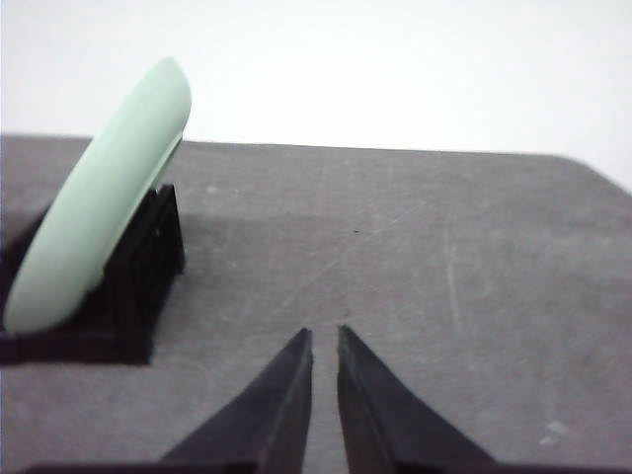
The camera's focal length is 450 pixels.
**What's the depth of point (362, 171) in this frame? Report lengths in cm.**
Approx. 62.2 cm.

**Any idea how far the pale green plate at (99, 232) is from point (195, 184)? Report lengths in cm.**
Approx. 34.0 cm.

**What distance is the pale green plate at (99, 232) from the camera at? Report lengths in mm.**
Approx. 226 mm.

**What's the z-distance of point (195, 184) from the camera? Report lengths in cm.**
Approx. 55.7 cm.

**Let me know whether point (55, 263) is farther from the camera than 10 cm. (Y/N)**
Y.

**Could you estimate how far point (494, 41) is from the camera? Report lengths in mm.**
Approx. 635 mm.

